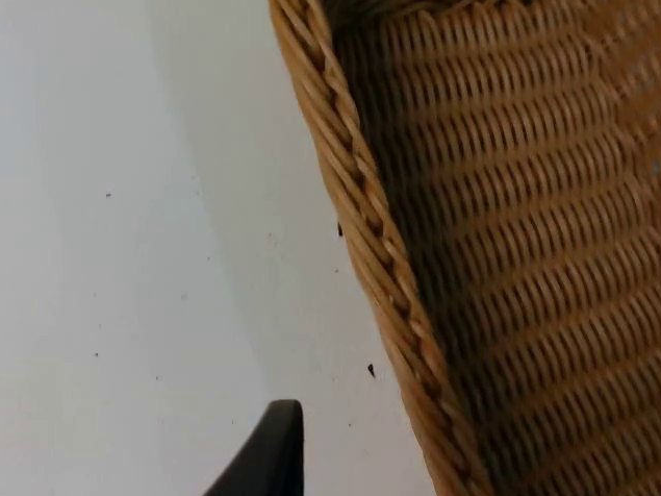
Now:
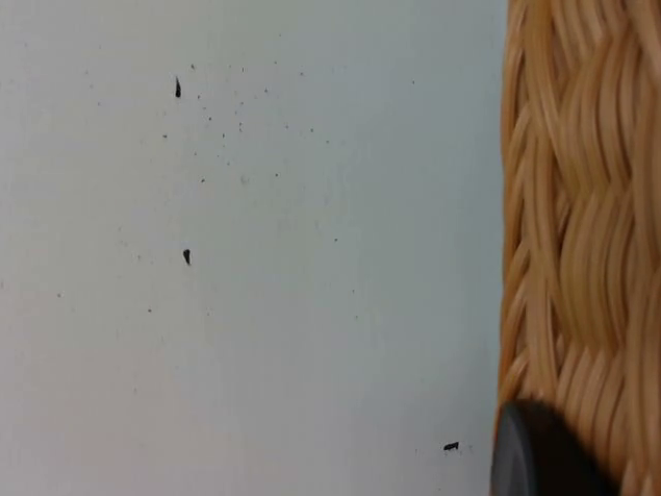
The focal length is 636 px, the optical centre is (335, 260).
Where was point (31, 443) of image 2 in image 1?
out of view
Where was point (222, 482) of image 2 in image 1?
out of view
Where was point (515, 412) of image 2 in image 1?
on the gripper
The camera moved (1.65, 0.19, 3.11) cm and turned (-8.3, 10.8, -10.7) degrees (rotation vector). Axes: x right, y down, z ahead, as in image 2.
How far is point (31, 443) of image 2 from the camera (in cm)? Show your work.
Match in image 1: out of view, so can't triangulate
Depth ≈ 19.8 cm
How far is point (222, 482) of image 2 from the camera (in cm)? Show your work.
Match in image 1: out of view, so can't triangulate
Depth ≈ 22.7 cm
